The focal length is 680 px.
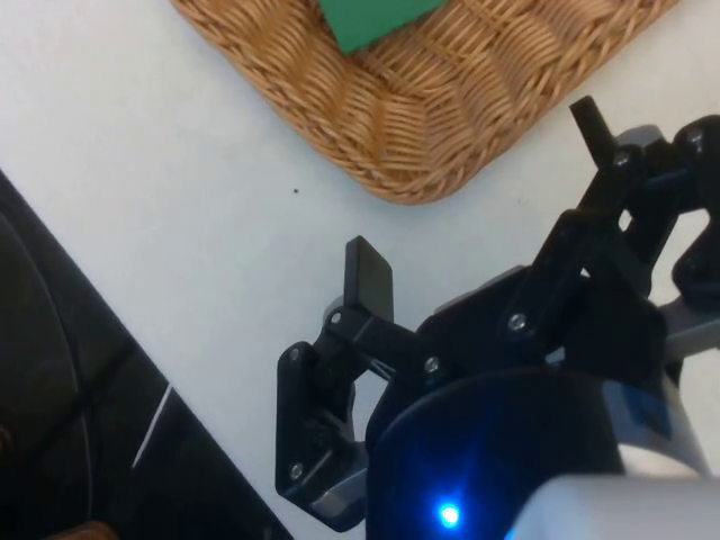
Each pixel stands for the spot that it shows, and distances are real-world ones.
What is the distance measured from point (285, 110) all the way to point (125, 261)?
0.623 feet

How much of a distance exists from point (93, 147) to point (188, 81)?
7.8 cm

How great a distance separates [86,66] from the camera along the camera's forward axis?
0.398 meters

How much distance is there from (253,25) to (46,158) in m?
0.186

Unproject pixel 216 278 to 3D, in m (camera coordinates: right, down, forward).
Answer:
(-0.096, -0.003, 0.450)

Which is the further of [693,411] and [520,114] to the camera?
[693,411]

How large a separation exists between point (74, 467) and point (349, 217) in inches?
37.29

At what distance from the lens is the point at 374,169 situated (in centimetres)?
33.2

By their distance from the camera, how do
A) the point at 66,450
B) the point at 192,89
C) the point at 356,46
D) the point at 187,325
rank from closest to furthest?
the point at 356,46
the point at 192,89
the point at 187,325
the point at 66,450

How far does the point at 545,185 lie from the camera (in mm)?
384

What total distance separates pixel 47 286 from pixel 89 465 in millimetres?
353

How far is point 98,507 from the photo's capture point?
1.135 m

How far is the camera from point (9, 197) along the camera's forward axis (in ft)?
4.305

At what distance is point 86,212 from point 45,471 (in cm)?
86.1

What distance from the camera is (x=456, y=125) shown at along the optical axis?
341 mm

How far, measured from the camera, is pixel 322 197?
41.0cm

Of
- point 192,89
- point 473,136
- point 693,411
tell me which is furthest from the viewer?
point 693,411

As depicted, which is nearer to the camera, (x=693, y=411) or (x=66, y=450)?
(x=693, y=411)

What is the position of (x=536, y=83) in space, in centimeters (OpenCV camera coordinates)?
(7.7, -8.8, 30.6)

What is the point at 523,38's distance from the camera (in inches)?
12.78

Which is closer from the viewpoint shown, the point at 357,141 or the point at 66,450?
the point at 357,141

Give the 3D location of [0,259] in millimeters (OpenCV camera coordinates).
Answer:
(-756, -49, 1445)

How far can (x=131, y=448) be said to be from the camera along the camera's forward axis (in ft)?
4.449
